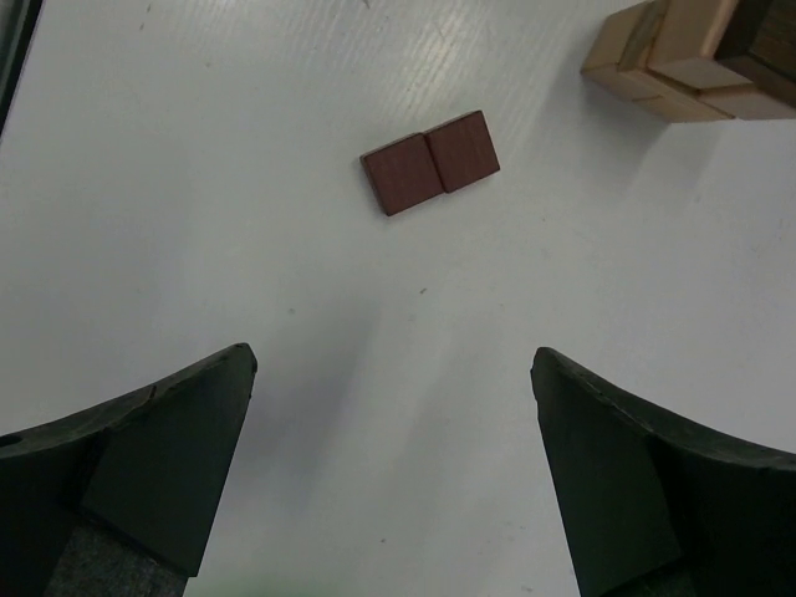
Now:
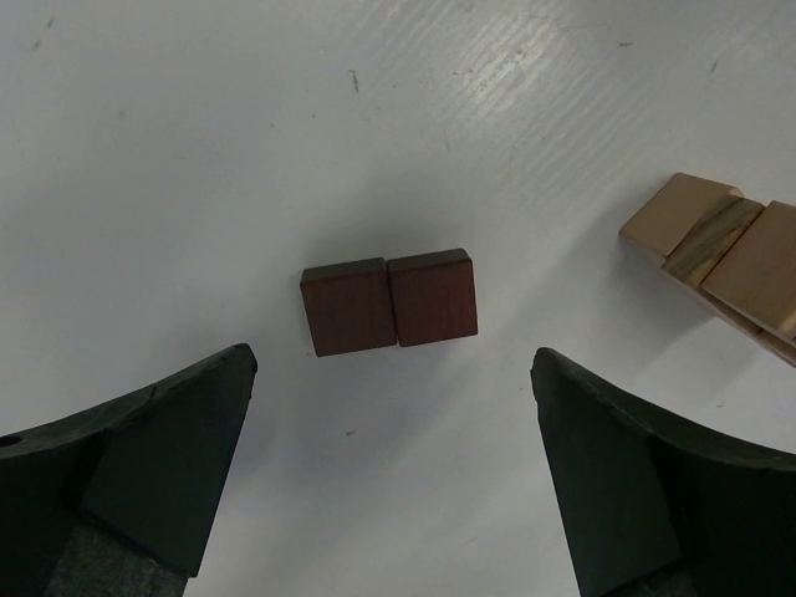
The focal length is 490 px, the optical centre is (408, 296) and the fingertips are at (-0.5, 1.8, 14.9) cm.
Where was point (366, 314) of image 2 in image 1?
[417, 173]
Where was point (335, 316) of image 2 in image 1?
[394, 178]
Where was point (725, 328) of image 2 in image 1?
[683, 130]
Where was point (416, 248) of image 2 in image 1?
[439, 119]
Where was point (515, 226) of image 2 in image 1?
[506, 84]
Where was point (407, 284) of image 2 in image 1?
[441, 140]
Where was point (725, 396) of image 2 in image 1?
[699, 190]
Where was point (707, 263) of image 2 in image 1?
[645, 49]
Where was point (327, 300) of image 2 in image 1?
[386, 166]
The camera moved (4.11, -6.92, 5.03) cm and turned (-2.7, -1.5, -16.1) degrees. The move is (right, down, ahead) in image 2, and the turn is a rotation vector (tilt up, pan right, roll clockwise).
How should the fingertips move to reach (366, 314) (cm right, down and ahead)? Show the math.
In image 1: (417, 173)
Lens distortion: small
Without the rotation = (417, 173) rotated by (2.7, 1.5, 16.1) degrees = (467, 157)
Disparity in y = 157 - 314 = -157 px
Pixels from centre = 157 - 296 = -139 px
Depth = (focal length * move down - pixels from centre * move ahead) / disparity = (490 * (-6.92) - (-139) * 5.03) / (-157) = (-3390.8 - (-699.17)) / (-157) = -2691.63 / (-157) = 17.1 cm
Right of the camera = (x - centre x) * depth / focal length = (366 - 408) * 17.1 / 490 = -1.5 cm
Down from the camera = (y - centre y) * depth / focal length = (314 - 296) * 17.1 / 490 = 0.6 cm
From the fingertips = (right, down, depth) - fingertips = (-1.5, 0.6, 17.1) - (-0.5, 1.8, 14.9) = (-1.0, -1.2, 2.2) cm
Would the fingertips close on that exact spot? no
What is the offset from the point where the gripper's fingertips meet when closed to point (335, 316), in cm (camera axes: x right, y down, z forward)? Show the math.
In image 1: (394, 178)
Lens distortion: small
Without the rotation = (394, 178) rotated by (2.7, 1.5, 16.1) degrees = (444, 156)
Disparity in y = 156 - 316 = -160 px
Pixels from centre = 156 - 296 = -140 px
Depth = (focal length * move down - pixels from centre * move ahead) / disparity = (490 * (-6.92) - (-140) * 5.03) / (-160) = (-3390.8 - (-704.2)) / (-160) = -2686.6 / (-160) = 16.8 cm
Right of the camera = (x - centre x) * depth / focal length = (335 - 408) * 16.8 / 490 = -2.5 cm
Down from the camera = (y - centre y) * depth / focal length = (316 - 296) * 16.8 / 490 = 0.7 cm
From the fingertips = (right, down, depth) - fingertips = (-2.5, 0.7, 16.8) - (-0.5, 1.8, 14.9) = (-2.0, -1.1, 1.9) cm
Would the fingertips close on that exact spot? no
